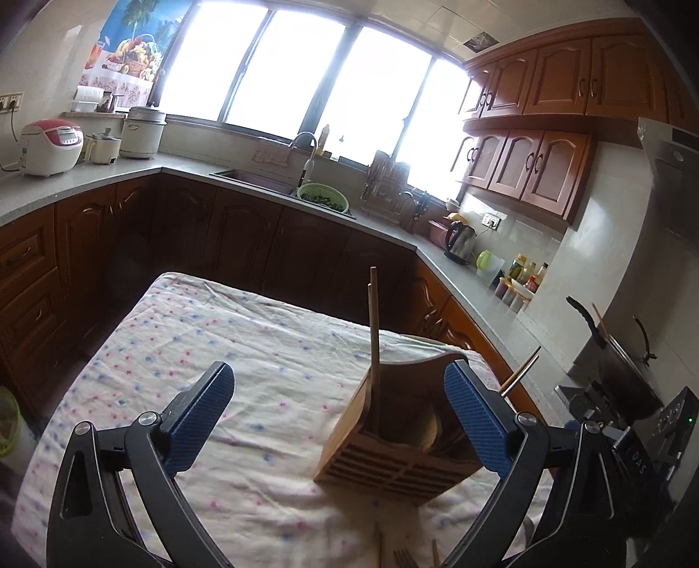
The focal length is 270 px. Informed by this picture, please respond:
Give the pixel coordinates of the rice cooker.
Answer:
(50, 147)

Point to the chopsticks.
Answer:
(374, 323)

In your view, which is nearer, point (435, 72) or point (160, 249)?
point (160, 249)

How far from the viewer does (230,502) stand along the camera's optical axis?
0.184 metres

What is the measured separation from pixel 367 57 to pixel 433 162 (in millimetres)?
1001

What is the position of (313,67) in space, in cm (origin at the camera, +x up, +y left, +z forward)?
(161.9, 16.5, 150.1)

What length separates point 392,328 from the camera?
1.357 meters

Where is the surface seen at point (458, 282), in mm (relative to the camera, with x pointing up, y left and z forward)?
(18, -510, 1047)

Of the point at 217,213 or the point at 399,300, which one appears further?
the point at 399,300

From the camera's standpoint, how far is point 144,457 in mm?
47

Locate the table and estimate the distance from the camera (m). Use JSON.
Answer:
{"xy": [245, 350], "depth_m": 0.385}

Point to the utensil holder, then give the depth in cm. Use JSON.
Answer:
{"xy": [393, 455], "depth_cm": 19.9}

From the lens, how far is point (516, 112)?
912 millimetres

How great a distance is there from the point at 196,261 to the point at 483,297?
4.662 feet

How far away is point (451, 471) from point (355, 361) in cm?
27.4

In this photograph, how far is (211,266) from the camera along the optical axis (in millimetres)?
1346

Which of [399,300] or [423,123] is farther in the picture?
[423,123]

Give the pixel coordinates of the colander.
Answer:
(322,199)

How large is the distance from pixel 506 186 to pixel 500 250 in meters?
0.445

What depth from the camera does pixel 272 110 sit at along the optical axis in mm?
1640

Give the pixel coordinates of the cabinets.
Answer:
(564,83)

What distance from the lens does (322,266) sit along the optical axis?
1390 mm

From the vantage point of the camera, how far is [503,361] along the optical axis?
0.634 meters
